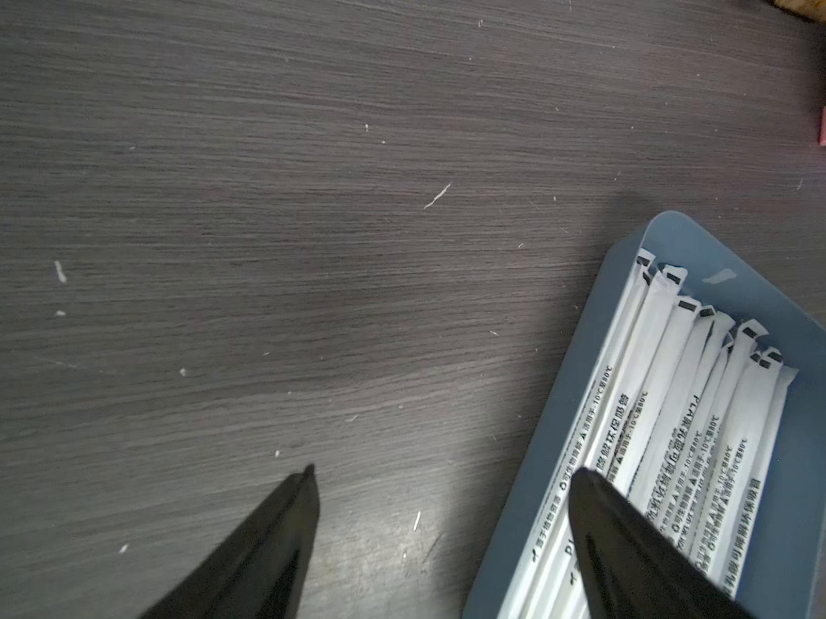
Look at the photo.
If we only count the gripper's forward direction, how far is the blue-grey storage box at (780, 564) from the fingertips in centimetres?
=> 6.0 cm more.
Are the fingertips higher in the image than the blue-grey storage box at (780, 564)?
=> Yes.
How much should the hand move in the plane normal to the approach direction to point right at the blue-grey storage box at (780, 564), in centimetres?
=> Shift 21.5 cm to the right and 14.7 cm down.
